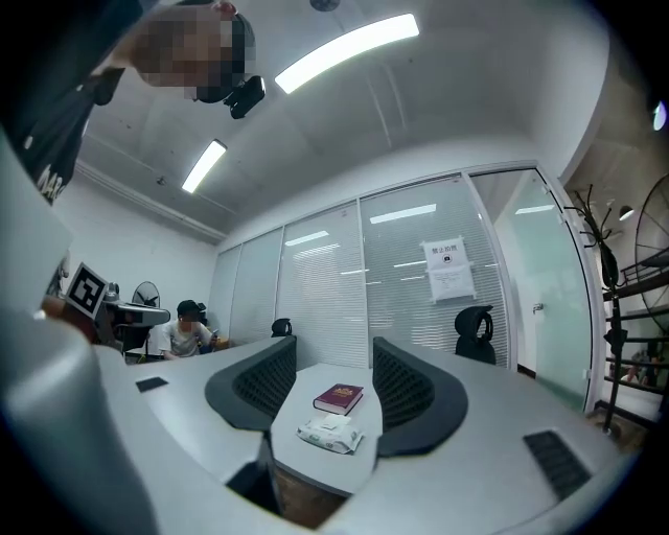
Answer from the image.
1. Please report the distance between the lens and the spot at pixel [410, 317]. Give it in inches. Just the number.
42.0
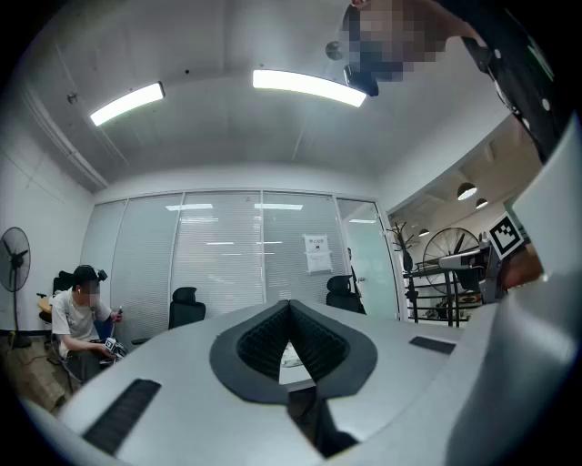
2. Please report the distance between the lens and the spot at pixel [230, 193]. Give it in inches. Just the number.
67.9
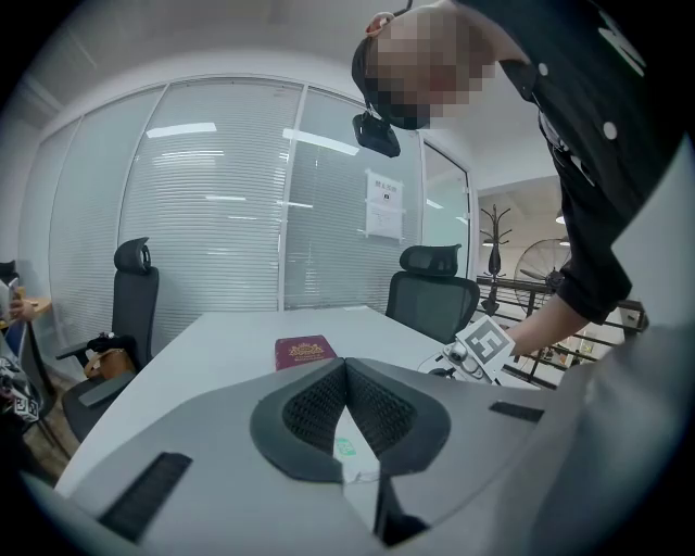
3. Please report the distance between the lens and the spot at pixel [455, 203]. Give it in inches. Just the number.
56.5
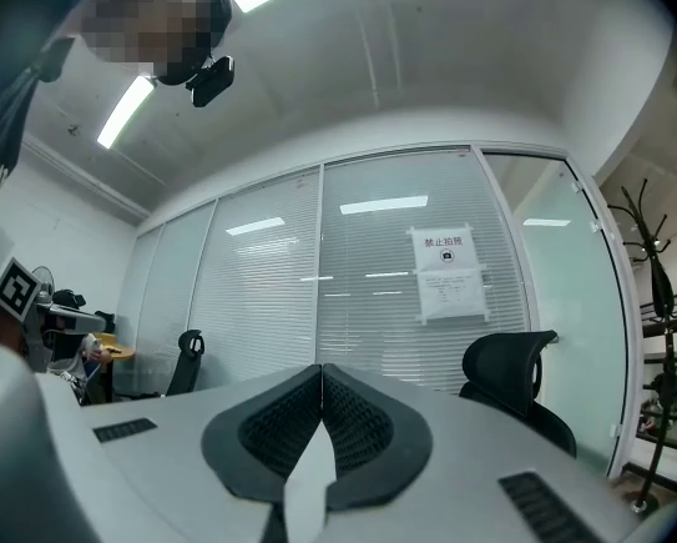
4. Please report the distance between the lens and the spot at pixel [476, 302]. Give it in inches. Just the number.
30.2
